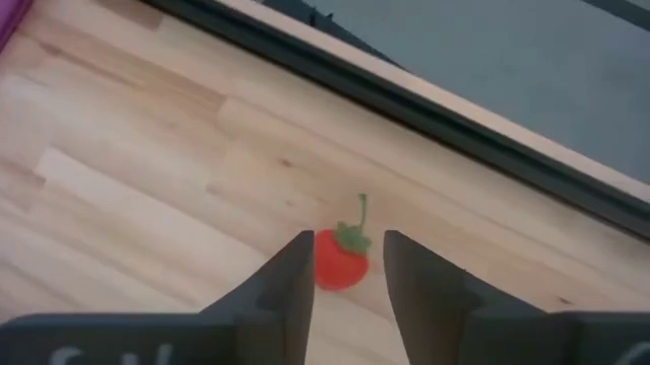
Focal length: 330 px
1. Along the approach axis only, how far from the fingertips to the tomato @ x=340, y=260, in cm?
Still 8.1 cm.
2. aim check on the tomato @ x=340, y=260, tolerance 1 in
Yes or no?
No
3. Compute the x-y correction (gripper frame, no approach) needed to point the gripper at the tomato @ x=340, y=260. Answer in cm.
Move 0.1 cm right and 6.2 cm down.
